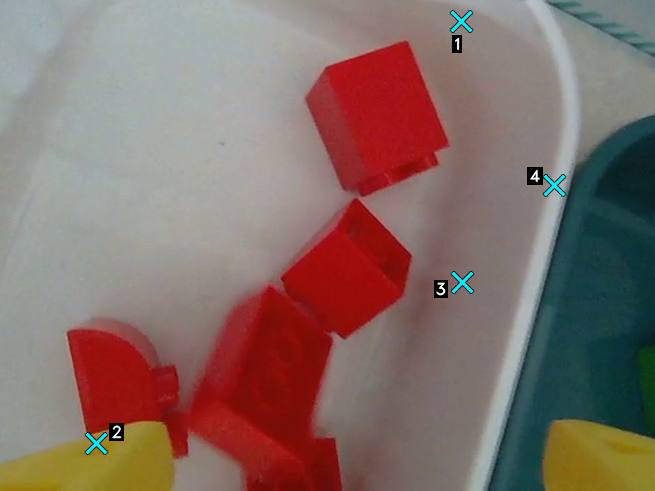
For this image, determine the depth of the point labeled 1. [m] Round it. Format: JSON {"value_m": 0.17}
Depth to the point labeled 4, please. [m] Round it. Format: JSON {"value_m": 0.15}
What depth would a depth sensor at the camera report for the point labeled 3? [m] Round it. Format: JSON {"value_m": 0.17}
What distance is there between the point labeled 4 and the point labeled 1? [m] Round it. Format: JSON {"value_m": 0.06}
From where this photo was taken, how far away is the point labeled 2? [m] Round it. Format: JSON {"value_m": 0.08}
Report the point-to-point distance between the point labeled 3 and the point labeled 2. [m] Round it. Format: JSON {"value_m": 0.12}
